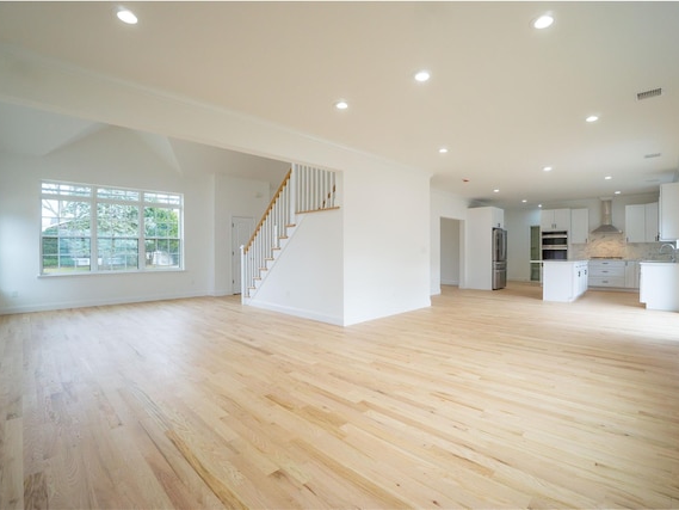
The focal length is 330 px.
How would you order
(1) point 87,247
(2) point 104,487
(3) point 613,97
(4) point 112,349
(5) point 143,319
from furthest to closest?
(1) point 87,247 > (5) point 143,319 > (4) point 112,349 > (3) point 613,97 > (2) point 104,487

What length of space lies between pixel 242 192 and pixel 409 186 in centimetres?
519

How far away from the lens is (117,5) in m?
2.17

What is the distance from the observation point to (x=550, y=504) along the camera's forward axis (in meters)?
1.49

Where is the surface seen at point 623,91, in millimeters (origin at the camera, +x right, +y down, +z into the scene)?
(2881, -1657, 3244)

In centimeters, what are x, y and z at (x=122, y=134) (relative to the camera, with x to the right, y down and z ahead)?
(-502, -280, 772)

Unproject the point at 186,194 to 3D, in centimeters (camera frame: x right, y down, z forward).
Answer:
(-403, -162, 878)

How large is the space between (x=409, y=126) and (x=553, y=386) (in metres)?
3.29

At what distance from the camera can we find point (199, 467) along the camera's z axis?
1.82 m

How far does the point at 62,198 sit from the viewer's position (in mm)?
7091

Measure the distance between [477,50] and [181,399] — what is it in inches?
144

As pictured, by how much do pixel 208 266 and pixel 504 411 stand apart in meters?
8.30

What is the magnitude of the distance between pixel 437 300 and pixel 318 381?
217 inches

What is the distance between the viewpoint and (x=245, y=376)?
3.12m

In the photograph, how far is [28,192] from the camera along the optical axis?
6.64 metres

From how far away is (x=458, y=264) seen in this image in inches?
433

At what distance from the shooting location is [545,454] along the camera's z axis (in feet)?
6.11

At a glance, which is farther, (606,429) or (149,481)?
(606,429)

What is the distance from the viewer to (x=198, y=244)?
8.97 meters

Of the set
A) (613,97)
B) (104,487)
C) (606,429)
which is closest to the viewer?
(104,487)

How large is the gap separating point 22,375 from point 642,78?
256 inches

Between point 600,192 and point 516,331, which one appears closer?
point 516,331

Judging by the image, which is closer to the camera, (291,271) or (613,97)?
(613,97)
